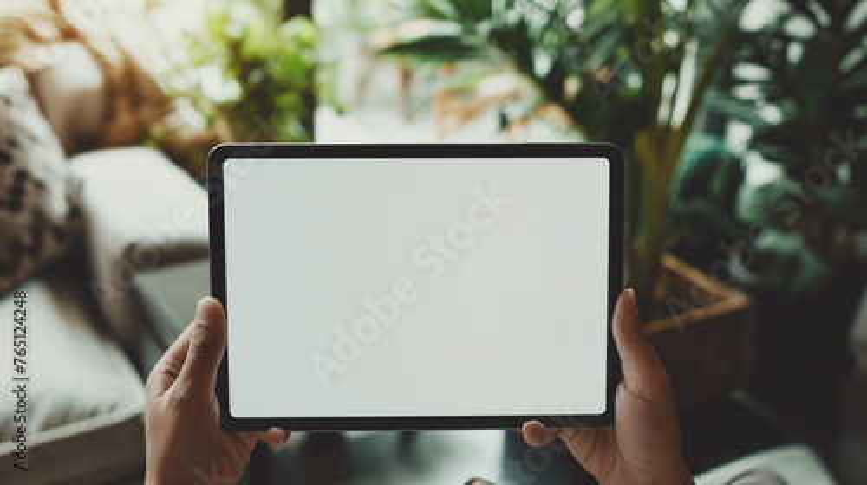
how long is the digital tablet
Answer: 9.7 inches.
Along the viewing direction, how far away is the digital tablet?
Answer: 31.5 inches.
